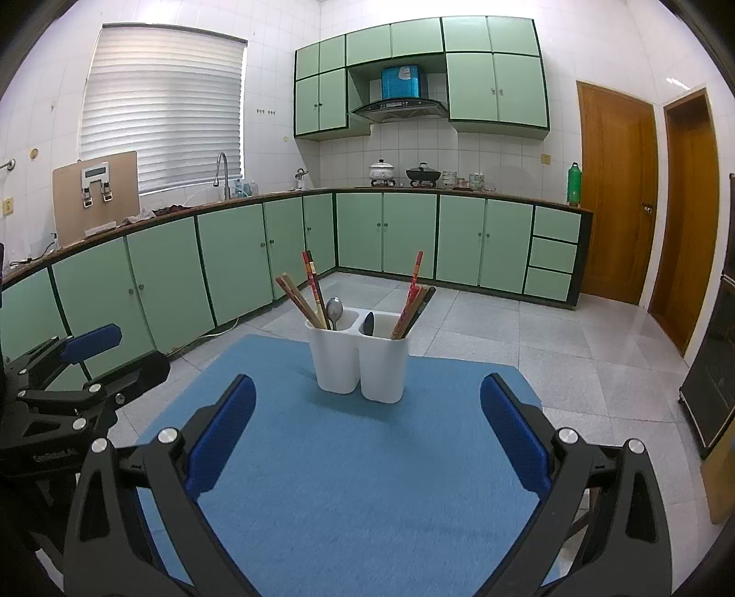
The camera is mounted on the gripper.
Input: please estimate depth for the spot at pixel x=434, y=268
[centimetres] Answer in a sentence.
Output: Along the camera's viewing axis, the spot at pixel x=434, y=268 is 222.4 centimetres out.
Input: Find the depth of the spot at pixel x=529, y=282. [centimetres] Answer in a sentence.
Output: The spot at pixel x=529, y=282 appears at a camera distance of 187.7 centimetres.
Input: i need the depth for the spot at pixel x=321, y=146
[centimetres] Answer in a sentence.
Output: The distance from the camera to the spot at pixel x=321, y=146 is 279.2 centimetres.
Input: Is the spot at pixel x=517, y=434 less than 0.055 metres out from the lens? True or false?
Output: False
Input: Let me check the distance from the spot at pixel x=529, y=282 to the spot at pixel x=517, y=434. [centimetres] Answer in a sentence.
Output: The distance separating the spot at pixel x=529, y=282 and the spot at pixel x=517, y=434 is roughly 214.9 centimetres.
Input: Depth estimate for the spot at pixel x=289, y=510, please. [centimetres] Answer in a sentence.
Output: In camera coordinates, the spot at pixel x=289, y=510 has a depth of 24.5 centimetres.
